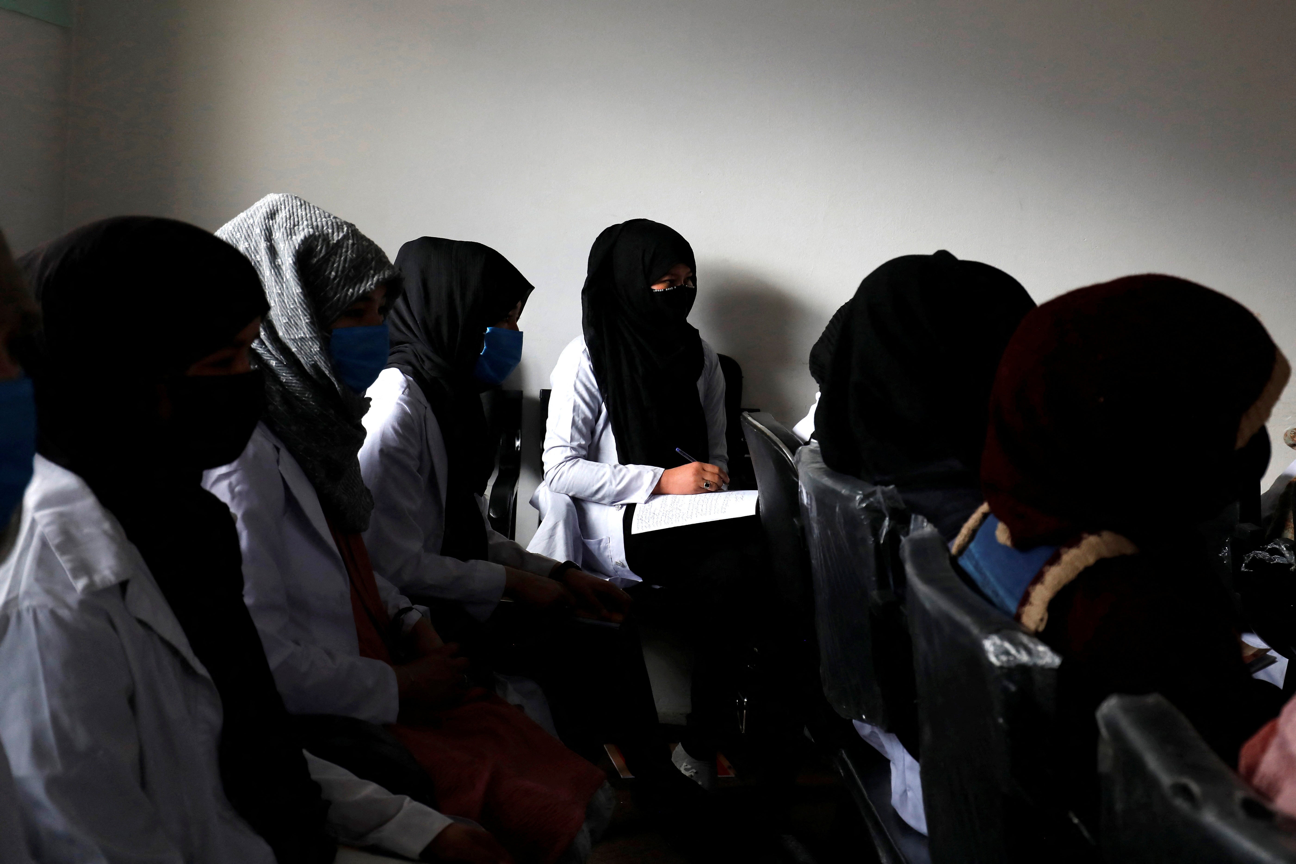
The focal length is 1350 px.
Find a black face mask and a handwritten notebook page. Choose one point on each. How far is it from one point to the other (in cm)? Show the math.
Black face mask: at (214, 416), depth ≈ 151.9 cm
Handwritten notebook page: at (691, 509), depth ≈ 265.1 cm
Difference in the image plane ≈ 59.8 cm
Depth difference = 265.1 − 151.9 = 113.2 cm
Straight-line distance = √(difference in the image plane² + depth difference²) = √(59.8² + 113.2²) = 128.0 cm
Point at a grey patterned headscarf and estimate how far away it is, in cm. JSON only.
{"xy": [300, 340], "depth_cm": 187.9}
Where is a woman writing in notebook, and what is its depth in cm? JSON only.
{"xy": [646, 452], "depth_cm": 299.8}
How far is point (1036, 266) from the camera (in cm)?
337.7
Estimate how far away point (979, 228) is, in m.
3.364
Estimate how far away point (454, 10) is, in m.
3.125
